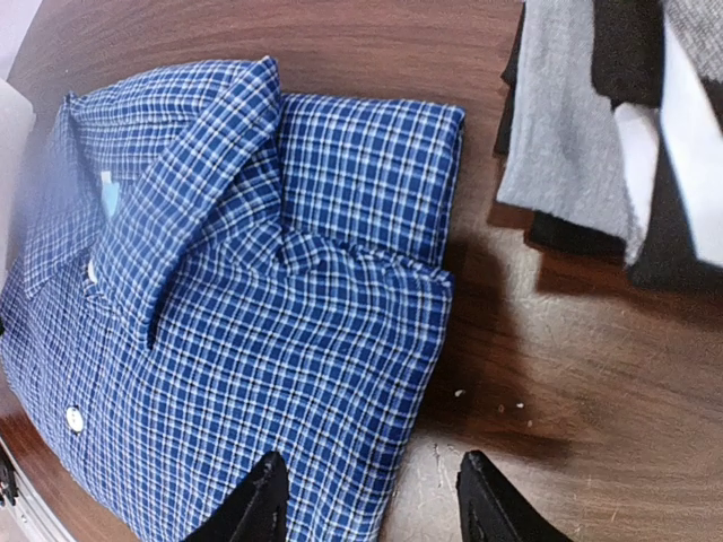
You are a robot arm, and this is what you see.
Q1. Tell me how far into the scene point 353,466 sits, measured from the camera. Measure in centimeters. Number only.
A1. 10.4

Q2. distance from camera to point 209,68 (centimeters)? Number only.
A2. 12.8

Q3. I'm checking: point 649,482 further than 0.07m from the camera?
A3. Yes

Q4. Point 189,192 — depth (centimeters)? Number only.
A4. 11.6

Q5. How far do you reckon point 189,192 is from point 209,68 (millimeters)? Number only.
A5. 55

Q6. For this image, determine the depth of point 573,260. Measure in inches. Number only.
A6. 4.5

